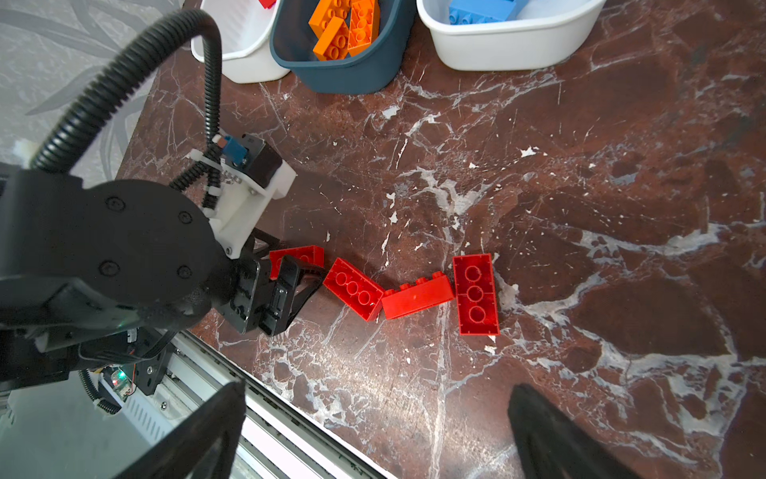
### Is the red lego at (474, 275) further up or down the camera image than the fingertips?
The red lego at (474, 275) is further up in the camera image.

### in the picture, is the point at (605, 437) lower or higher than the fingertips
The point at (605, 437) is lower in the picture.

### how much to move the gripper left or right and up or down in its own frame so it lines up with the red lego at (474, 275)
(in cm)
The in-plane displacement from the gripper axis to the red lego at (474, 275) amounts to 9.2 cm to the right and 4.4 cm down.

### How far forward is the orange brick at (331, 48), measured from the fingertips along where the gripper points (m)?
I'd say 0.345 m.

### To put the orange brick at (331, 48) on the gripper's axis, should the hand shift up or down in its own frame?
Shift up.

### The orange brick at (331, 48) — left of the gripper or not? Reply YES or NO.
YES.

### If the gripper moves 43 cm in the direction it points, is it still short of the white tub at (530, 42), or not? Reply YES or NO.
NO.

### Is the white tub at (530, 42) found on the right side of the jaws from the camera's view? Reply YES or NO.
YES.

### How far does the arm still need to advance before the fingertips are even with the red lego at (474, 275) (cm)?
13.7 cm in the pointing direction.

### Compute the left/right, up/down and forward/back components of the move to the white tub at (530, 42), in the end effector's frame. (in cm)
The gripper should go 13.9 cm to the right, 12.6 cm up and 21.6 cm forward.

